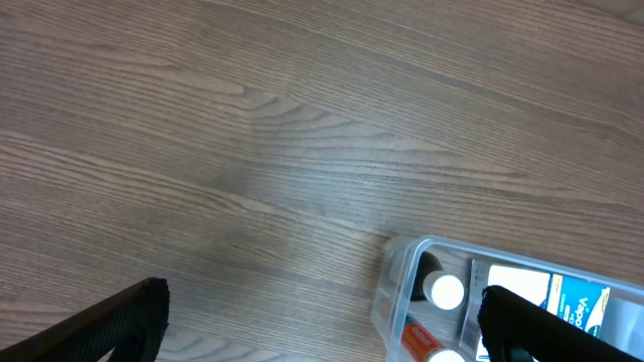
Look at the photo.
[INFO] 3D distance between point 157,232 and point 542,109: 51 centimeters.
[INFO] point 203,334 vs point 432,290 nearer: Point 432,290.
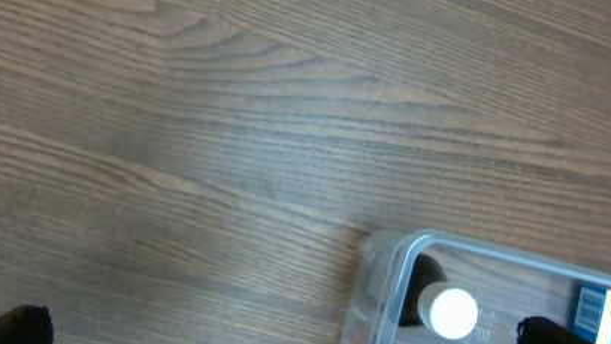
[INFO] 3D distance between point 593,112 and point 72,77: 44 centimeters.
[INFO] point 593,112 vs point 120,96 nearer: Point 120,96.
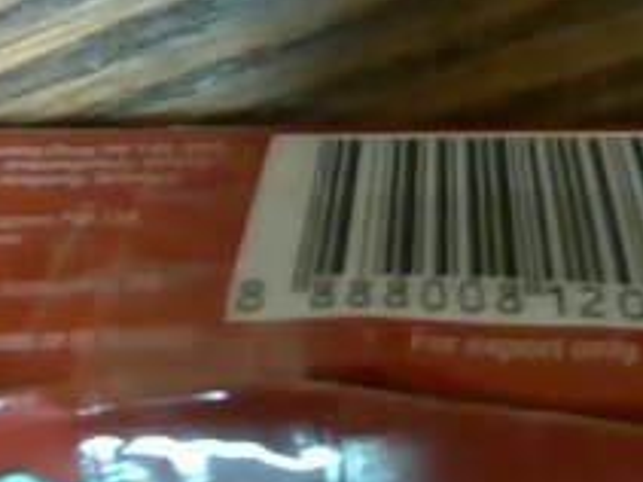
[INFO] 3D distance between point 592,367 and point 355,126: 3 centimeters.
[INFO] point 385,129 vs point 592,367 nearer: Point 592,367.
